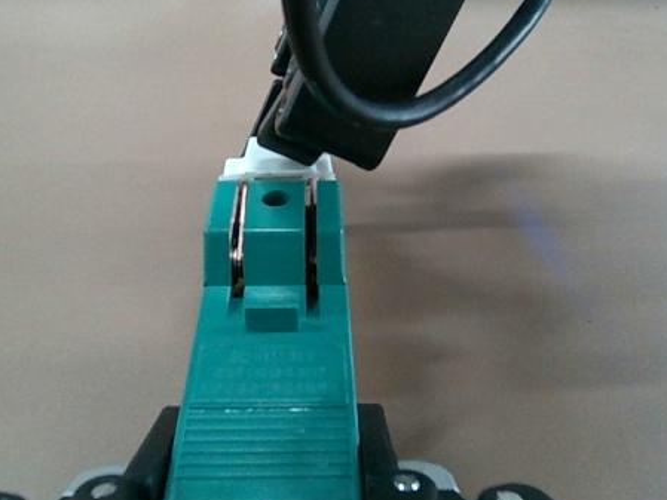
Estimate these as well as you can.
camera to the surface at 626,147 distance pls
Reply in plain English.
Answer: Relative to the camera, the surface at 626,147 sits at a depth of 30.5 centimetres.
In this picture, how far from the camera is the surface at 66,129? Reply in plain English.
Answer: The surface at 66,129 lies at roughly 30.2 centimetres from the camera.
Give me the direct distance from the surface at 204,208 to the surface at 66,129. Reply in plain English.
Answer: Between the surface at 204,208 and the surface at 66,129, the distance is 11.1 centimetres.
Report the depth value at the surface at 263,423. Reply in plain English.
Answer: The surface at 263,423 lies at roughly 13.2 centimetres from the camera.
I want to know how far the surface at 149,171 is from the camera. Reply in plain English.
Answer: In this image, the depth of the surface at 149,171 is roughly 27.3 centimetres.
